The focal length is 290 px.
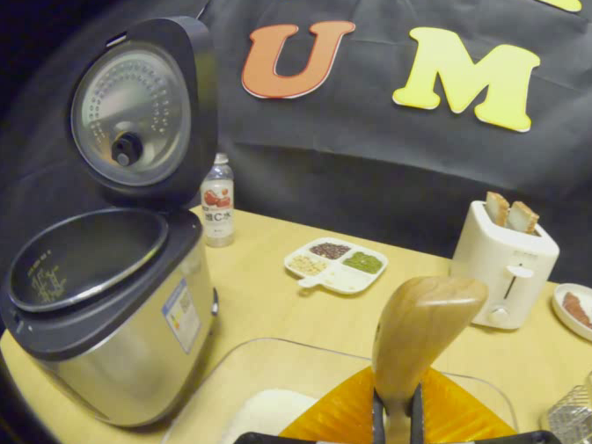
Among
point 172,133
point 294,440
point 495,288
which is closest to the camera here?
point 294,440

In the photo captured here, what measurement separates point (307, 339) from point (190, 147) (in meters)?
0.28

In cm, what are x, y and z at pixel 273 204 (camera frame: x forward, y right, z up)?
(82.6, -6.8, 5.8)

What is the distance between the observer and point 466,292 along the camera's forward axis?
7.3 cm

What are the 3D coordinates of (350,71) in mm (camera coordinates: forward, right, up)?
(653, 103, 457)

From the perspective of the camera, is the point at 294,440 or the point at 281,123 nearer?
the point at 294,440

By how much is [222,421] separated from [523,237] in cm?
44.0

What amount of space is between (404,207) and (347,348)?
1.594 ft

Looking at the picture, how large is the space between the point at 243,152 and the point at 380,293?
600 millimetres

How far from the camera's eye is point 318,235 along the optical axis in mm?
649

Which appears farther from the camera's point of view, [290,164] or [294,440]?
[290,164]

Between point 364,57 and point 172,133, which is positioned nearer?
point 172,133

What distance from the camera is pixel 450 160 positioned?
61.1 centimetres

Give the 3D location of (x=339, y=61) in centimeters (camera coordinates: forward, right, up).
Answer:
(65.3, 7.1, 49.7)

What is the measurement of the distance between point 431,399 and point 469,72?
2.592 feet

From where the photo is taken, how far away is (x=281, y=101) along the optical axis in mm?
730

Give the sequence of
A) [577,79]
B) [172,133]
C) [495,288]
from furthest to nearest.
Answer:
[577,79]
[495,288]
[172,133]

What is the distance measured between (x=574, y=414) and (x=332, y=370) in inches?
10.56

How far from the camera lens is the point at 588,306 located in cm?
31.5

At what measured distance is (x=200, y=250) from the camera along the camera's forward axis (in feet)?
0.96

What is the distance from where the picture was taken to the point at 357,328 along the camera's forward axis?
346mm

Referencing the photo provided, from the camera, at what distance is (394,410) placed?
0.09 m

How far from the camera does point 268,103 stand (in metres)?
0.74
